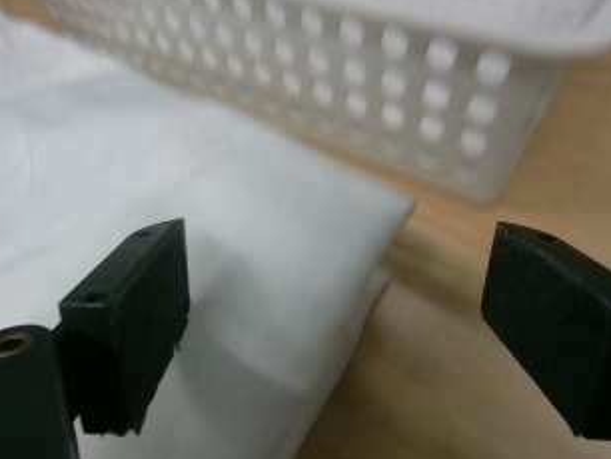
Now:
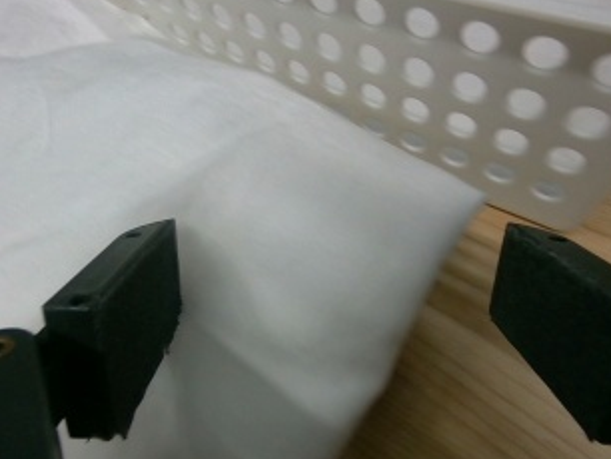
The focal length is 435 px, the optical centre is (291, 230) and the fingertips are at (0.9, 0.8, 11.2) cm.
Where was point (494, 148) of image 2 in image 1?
[419, 137]
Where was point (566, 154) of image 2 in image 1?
[472, 137]
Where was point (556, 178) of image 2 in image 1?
[469, 158]
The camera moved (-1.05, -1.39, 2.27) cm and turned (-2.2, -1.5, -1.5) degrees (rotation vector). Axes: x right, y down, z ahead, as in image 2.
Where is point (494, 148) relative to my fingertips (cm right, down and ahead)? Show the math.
Match in image 1: (419, 137)
Lens distortion: small
Without the rotation = (419, 137) rotated by (2.2, 1.5, 1.5) degrees = (435, 122)
Shift in x = 435 − 494 = -59 px
Pixels from centre = 435 − 291 = 144 px
Depth = (focal length × move right − pixels from centre × move ahead) / shift = (435 × (-1.05) − 144 × 2.27) / (-59) = (-456.75 − 326.88) / (-59) = -783.63 / (-59) = 13.3 cm
Right of the camera = (x − centre x) × depth / focal length = (494 − 291) × 13.3 / 435 = 6.2 cm
Down from the camera = (y − centre y) × depth / focal length = (148 − 230) × 13.3 / 435 = -2.5 cm
From the fingertips = (right, down, depth) − fingertips = (6.2, -2.5, 13.3) − (0.9, 0.8, 11.2) = (5.3, -3.3, 2.1) cm
Would closing now pinch that exact spot? no
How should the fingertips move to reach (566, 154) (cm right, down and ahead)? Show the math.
Match in image 1: (472, 137)
Lens distortion: small
Without the rotation = (472, 137) rotated by (2.2, 1.5, 1.5) degrees = (490, 123)
Shift in x = 490 − 566 = -76 px
Pixels from centre = 490 − 291 = 199 px
Depth = (focal length × move right − pixels from centre × move ahead) / shift = (435 × (-1.05) − 199 × 2.27) / (-76) = (-456.75 − 451.73) / (-76) = -908.48 / (-76) = 12.0 cm
Right of the camera = (x − centre x) × depth / focal length = (566 − 291) × 12.0 / 435 = 7.6 cm
Down from the camera = (y − centre y) × depth / focal length = (154 − 230) × 12.0 / 435 = -2.1 cm
From the fingertips = (right, down, depth) − fingertips = (7.6, -2.1, 12.0) − (0.9, 0.8, 11.2) = (6.7, -2.9, 0.8) cm
Would closing now pinch that exact spot? no
